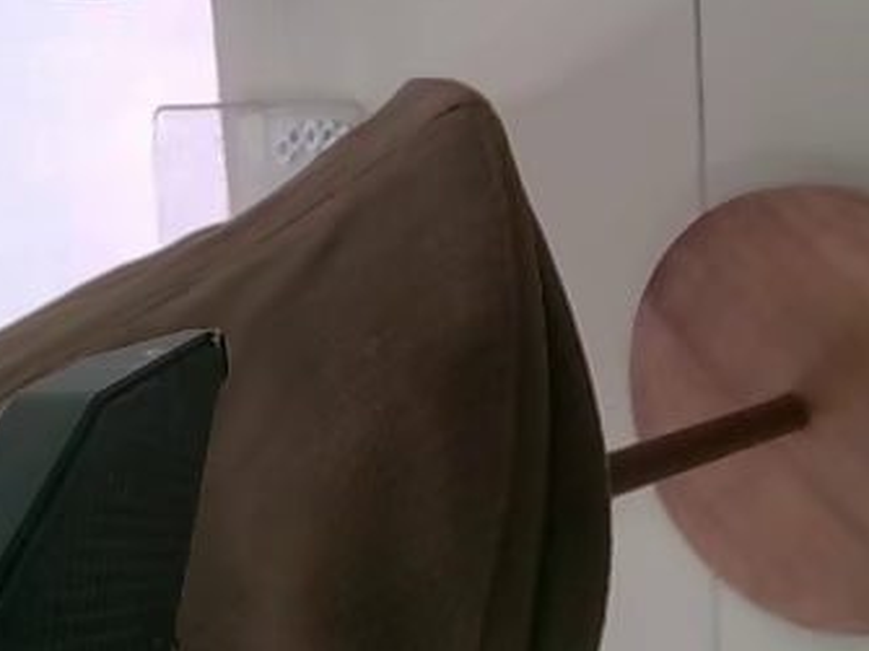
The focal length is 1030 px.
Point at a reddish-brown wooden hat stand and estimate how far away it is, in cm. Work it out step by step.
Position in the image: (787, 312)
Edge pixels: (782, 616), (837, 189)
Size in pixels = sqrt((837 - 782)^2 + (616 - 189)^2) = 431 px
True size: about 13.8 cm
Distance = focal length * true size / size in pixels = 1030 * 13.8 / 431 = 33.0 cm
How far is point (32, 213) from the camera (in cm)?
69.1
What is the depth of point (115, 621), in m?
0.076
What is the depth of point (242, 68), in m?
0.633
